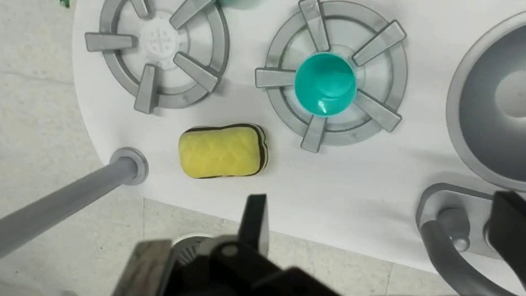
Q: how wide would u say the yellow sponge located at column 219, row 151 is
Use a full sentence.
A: A grasp on the yellow sponge located at column 219, row 151 requires a jaw opening of about 53mm.
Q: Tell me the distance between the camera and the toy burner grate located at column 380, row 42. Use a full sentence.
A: The toy burner grate located at column 380, row 42 has a depth from the camera of 387mm.
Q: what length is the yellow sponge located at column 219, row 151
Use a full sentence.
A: Taking its longest dimension, the yellow sponge located at column 219, row 151 measures about 95mm.
